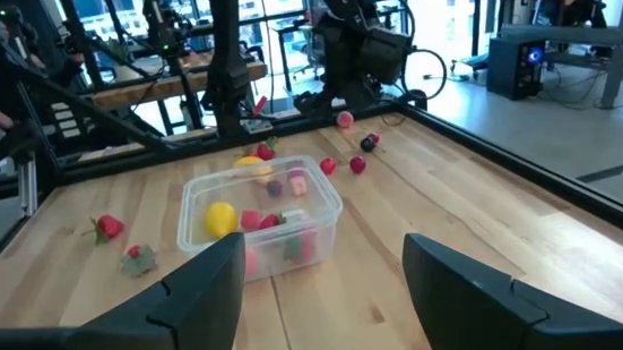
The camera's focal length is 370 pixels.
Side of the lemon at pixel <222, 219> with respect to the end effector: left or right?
left
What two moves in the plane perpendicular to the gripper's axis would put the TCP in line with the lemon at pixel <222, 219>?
left 10.6 centimeters; down 13.9 centimeters
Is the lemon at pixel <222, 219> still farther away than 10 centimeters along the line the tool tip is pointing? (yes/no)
yes
